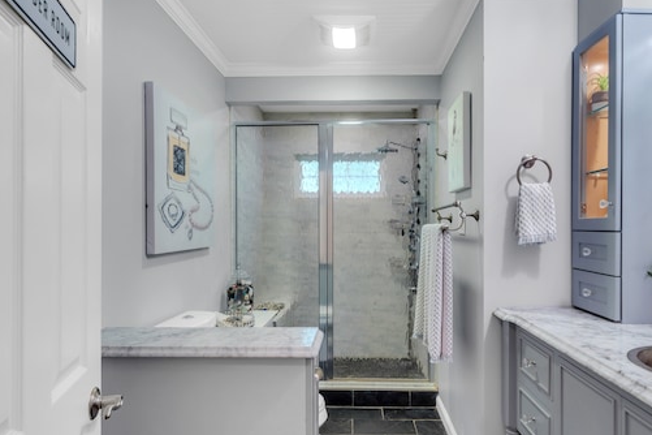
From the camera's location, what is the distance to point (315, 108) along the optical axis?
123 inches

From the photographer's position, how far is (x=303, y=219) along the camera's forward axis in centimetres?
311

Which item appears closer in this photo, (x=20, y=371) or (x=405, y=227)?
(x=20, y=371)

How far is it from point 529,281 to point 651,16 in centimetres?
117

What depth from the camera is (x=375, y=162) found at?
9.96ft

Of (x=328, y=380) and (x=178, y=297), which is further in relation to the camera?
(x=328, y=380)

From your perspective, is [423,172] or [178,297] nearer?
[178,297]

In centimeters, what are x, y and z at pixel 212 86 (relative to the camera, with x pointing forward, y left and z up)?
(269, 76, 89)

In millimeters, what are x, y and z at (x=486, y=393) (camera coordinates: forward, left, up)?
(1758, -753, -826)

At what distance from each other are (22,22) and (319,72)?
2416 mm

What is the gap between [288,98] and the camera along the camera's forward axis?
2911 mm

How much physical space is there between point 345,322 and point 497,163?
182 cm

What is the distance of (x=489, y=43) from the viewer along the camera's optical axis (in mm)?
1764

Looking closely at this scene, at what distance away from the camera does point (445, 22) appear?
7.22ft

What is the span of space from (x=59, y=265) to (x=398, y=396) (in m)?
2.62

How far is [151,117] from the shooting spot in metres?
1.82

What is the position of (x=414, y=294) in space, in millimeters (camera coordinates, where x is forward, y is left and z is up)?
(2943, -691, -599)

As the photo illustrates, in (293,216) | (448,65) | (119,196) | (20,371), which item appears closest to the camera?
(20,371)

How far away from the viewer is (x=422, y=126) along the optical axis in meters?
2.99

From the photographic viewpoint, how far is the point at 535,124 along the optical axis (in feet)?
5.69

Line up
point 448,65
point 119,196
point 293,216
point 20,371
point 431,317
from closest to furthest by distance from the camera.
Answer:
point 20,371 → point 119,196 → point 431,317 → point 448,65 → point 293,216

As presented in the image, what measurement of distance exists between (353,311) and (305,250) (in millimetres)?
620

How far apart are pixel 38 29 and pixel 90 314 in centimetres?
56
